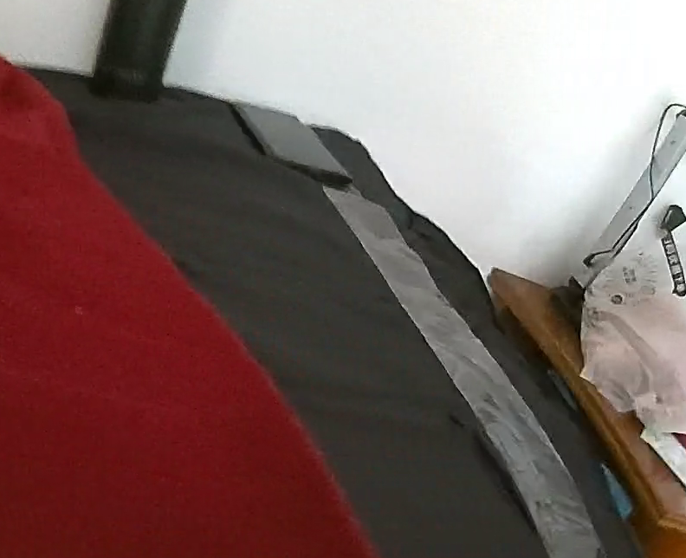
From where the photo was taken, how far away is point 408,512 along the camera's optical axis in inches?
6.22

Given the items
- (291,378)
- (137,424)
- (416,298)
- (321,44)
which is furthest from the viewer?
(321,44)

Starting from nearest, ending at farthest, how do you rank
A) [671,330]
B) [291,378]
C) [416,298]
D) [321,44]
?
[291,378] → [416,298] → [321,44] → [671,330]

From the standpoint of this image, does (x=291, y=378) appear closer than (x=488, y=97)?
Yes

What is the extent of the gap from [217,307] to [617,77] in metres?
0.74

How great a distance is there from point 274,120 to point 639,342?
1.746 ft

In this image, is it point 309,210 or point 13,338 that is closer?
point 13,338

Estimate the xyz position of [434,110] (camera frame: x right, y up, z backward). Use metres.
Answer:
(0.117, 0.211, -0.635)

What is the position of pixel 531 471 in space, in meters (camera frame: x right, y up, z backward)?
(0.085, -0.077, -0.214)

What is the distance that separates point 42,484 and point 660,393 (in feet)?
2.34

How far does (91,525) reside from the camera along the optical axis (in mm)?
105

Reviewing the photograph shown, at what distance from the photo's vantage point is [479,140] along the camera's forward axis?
0.68 meters

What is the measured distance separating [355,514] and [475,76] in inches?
23.72

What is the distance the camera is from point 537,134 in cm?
70.5

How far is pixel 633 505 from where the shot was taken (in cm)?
57.5

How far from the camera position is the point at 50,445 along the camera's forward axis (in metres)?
0.12

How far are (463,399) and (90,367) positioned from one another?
0.528 ft

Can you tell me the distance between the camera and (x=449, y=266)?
37.4cm

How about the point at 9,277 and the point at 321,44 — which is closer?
the point at 9,277

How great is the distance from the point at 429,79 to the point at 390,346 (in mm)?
465

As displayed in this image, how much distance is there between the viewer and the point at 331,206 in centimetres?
36.8

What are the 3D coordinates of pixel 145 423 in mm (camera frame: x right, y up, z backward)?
(-54, -38, -135)

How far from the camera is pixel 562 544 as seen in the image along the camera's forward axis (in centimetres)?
18.4
